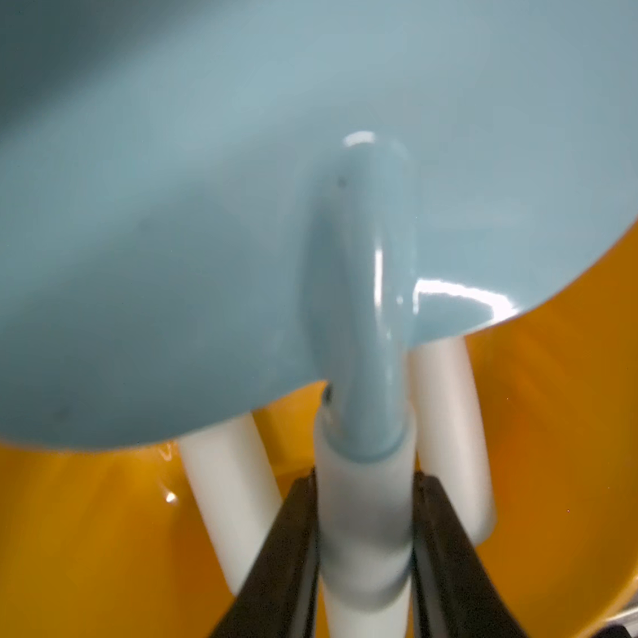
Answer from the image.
How far must the arm move sideways so the gripper is aligned with the yellow box at (629, 371)? (in millimeters) Write numbers in words.
Sixty-two millimetres right

How far is the yellow box at (629, 371) displaced vertically from the end effector's aim, in the end effector frame? (in millimeters) Write numbers in words.
Thirty-two millimetres up

How deep is the yellow box at (629, 371) relative to the fingertips, in the gripper's pointing direction? (in millimeters) Write numbers in words.
Seven millimetres

